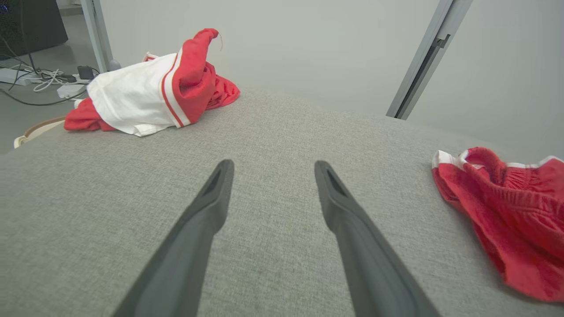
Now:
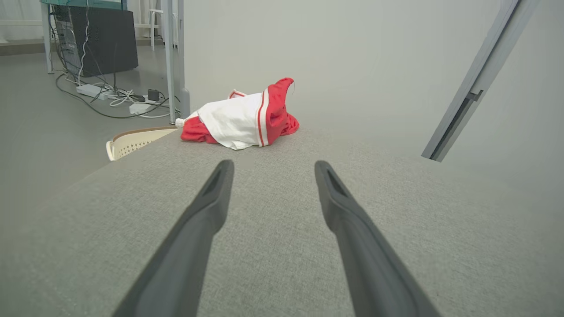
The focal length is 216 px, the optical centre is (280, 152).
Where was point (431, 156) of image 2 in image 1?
[397, 113]
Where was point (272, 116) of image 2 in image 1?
[185, 83]
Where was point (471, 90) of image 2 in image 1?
[438, 35]
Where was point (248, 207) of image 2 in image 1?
[140, 225]
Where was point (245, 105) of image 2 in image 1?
[149, 72]
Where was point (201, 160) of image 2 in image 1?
[84, 159]
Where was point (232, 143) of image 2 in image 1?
[135, 128]
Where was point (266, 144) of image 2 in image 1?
[186, 123]
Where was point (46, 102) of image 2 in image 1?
out of view
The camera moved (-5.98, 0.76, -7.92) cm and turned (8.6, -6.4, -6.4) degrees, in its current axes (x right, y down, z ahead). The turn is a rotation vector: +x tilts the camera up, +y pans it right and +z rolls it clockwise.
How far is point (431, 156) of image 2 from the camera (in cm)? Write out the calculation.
Same point in image 1: (397, 113)
Lens distortion: small
Corrected for the turn = (397, 113) rotated by (-8.6, 6.4, 6.4) degrees = (431, 160)
Disparity in y = 160 - 156 = 4 px, too small to triangulate
Depth ≈ 73.9 cm
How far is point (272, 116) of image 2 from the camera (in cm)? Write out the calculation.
Same point in image 1: (185, 83)
Lens distortion: small
Corrected for the turn = (185, 83) rotated by (-8.6, 6.4, 6.4) degrees = (221, 111)
Disparity in x = 221 - 272 = -51 px
Pixels from centre = 221 - 280 = -59 px
Depth = (focal length × move right - pixels from centre × move ahead) / disparity = (216 × (-5.98) - (-59) × (-7.92)) / (-51) = (-1291.68 - 467.28) / (-51) = -1758.96 / (-51) = 34.5 cm
